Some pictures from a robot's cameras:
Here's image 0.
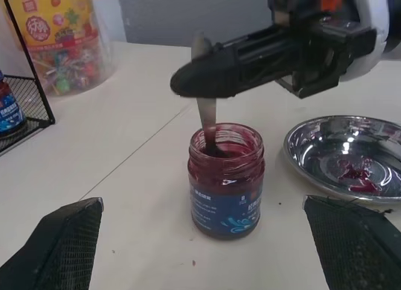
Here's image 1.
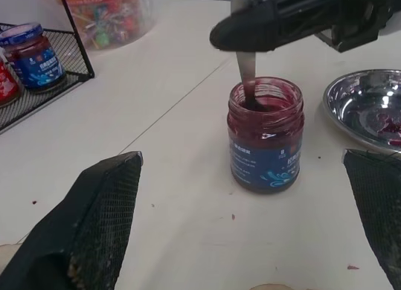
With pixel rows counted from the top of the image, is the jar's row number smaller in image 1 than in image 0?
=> Yes.
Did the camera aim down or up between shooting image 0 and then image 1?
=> Down.
